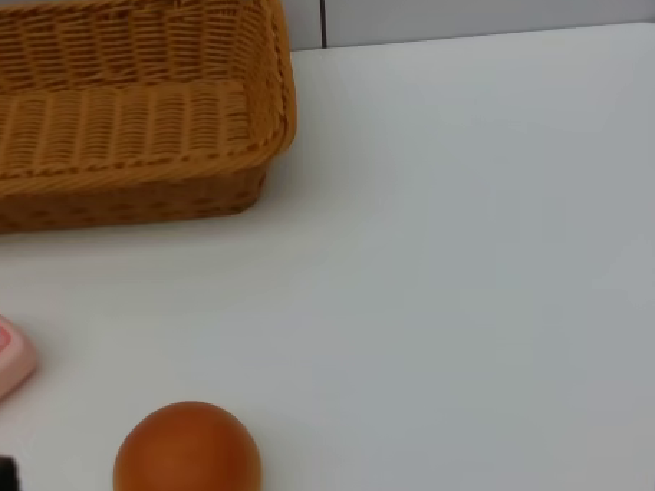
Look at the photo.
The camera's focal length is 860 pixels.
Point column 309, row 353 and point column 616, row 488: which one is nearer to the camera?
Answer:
Of point column 309, row 353 and point column 616, row 488, the shallower in depth is point column 616, row 488.
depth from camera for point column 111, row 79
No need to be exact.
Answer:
From the viewpoint of this photo, point column 111, row 79 is 64 cm away.
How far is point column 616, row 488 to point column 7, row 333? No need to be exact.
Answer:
Taking depth into account, point column 616, row 488 and point column 7, row 333 are 31 cm apart.
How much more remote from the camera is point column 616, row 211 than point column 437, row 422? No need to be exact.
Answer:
The range offset of point column 616, row 211 beyond point column 437, row 422 is 10 cm.
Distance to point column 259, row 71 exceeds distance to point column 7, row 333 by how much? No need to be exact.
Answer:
Measured from the camera, point column 259, row 71 sits behind point column 7, row 333 by 14 cm.
